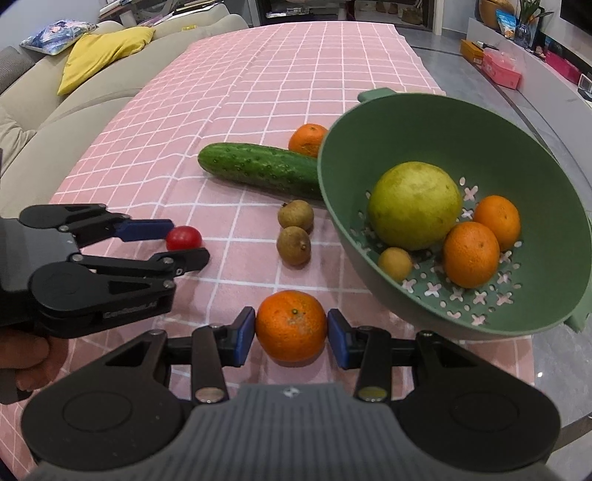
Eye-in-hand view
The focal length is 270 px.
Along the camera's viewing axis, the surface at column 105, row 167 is 33.9 cm out.
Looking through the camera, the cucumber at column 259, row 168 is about 23.0 cm away.
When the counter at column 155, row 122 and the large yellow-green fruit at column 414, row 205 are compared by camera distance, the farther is the counter.
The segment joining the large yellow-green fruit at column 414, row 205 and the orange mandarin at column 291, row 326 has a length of 10.6 cm.
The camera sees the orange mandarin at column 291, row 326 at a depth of 12.9 cm.
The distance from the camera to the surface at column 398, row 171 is 17.4 cm.
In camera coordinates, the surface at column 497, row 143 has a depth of 17.6 cm.
